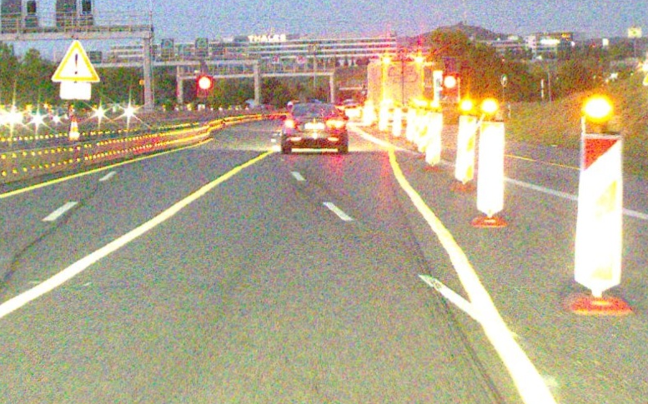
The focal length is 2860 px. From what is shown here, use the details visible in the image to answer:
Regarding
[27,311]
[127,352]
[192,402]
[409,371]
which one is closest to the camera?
[192,402]

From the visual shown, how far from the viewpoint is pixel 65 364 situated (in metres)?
16.1

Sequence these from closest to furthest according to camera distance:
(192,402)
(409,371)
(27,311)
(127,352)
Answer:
(192,402) → (409,371) → (127,352) → (27,311)

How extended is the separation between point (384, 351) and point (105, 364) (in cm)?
180

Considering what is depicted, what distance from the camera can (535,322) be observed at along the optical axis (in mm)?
19296

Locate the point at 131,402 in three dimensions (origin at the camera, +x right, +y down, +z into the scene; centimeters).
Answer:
(-95, 98, 1407)

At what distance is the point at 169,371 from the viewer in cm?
1561

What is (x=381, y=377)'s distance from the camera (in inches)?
607

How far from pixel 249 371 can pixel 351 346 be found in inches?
66.3

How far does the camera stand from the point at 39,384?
1494 cm

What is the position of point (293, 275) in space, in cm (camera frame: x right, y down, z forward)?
(-26, 61, 2414)

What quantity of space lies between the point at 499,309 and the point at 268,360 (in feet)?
13.9

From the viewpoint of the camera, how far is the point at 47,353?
16728 millimetres

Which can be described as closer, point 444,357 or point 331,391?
point 331,391

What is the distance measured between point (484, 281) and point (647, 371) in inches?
299

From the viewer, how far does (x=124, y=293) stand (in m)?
21.6

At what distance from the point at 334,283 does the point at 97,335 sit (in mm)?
5190

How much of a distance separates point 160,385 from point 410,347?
2625 millimetres

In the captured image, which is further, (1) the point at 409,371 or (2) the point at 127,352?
(2) the point at 127,352

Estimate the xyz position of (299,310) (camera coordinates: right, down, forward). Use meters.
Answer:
(-0.17, 0.75, 19.96)

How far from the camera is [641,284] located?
2305cm

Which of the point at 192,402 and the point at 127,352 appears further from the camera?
the point at 127,352

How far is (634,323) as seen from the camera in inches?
759
